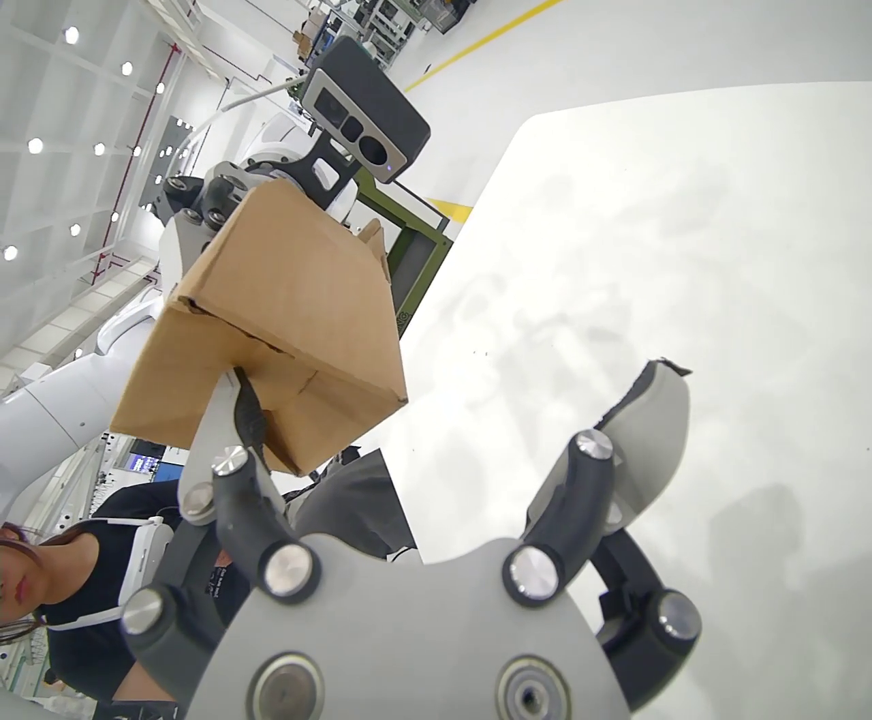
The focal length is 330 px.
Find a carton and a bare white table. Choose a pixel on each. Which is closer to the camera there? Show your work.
Carton: pixel (293, 307), depth ≈ 11.7 cm
Bare white table: pixel (682, 239), depth ≈ 26.7 cm
Depths: 11.7 < 26.7
Answer: carton
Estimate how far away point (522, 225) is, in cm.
44.6
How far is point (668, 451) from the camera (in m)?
0.073
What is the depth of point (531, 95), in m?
1.602
